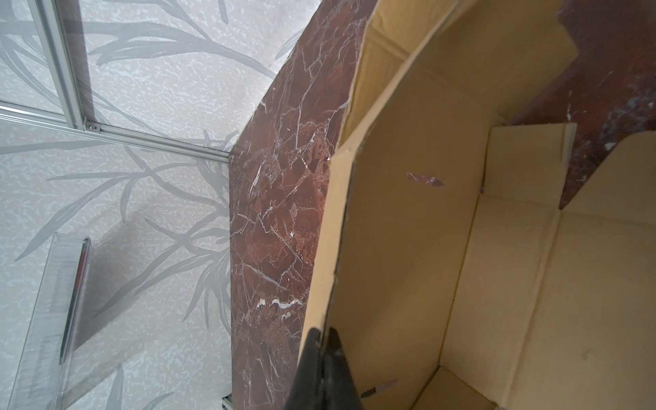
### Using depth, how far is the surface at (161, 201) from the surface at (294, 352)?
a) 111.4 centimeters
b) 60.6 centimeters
b)

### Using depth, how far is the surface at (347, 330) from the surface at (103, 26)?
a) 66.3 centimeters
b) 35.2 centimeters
a)

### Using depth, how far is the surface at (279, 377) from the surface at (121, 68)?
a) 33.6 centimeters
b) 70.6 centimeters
b)

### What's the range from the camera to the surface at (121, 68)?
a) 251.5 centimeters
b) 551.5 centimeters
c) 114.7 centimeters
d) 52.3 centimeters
d)

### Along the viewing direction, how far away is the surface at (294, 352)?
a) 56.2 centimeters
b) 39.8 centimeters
b)

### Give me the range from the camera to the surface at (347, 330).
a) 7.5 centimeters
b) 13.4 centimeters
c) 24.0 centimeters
b)

